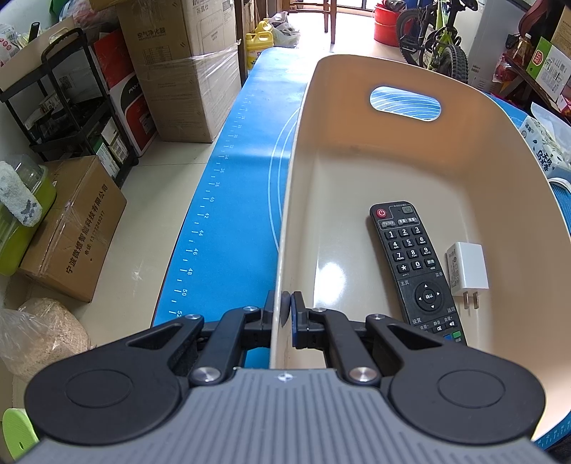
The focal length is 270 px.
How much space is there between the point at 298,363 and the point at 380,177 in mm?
205

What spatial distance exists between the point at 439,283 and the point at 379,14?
213.1 centimetres

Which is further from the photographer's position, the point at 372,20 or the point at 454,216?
the point at 372,20

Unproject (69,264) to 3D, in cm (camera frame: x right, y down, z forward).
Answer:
(-57.9, 8.3, 54.0)

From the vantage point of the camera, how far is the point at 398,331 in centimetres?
7.8

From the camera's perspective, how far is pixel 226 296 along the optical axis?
0.212m

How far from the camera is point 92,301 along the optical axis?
2.071 feet

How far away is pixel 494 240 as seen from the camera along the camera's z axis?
199 millimetres

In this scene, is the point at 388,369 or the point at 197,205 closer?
the point at 388,369

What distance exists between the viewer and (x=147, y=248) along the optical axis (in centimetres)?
72.5

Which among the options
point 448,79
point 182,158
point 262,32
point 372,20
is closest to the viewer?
point 448,79

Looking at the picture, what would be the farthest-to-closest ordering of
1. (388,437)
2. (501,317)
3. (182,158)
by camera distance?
(182,158) → (501,317) → (388,437)

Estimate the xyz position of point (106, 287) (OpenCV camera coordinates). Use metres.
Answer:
(-0.534, 0.162, 0.656)

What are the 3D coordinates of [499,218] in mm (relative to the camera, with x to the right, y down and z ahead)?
(203, -14, 193)

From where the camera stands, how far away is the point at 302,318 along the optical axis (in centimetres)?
10.3

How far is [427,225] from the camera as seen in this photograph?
0.799ft

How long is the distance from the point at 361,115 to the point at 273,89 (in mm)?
180

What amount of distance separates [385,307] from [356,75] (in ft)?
0.690

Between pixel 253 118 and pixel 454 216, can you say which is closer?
pixel 454 216

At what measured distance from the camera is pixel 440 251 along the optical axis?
22.7 cm

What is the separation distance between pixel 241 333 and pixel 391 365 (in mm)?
50

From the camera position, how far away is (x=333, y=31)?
1416mm

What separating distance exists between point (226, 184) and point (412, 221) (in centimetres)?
18.9
